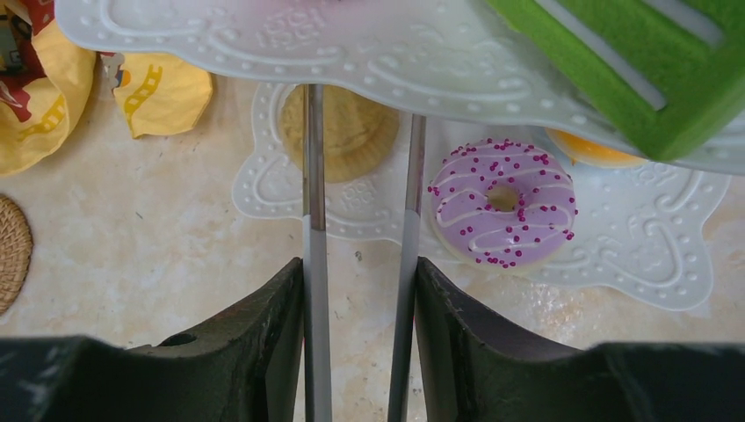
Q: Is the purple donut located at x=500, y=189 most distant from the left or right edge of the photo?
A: Left.
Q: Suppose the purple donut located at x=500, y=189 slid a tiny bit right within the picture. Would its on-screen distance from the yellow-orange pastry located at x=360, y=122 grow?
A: Yes.
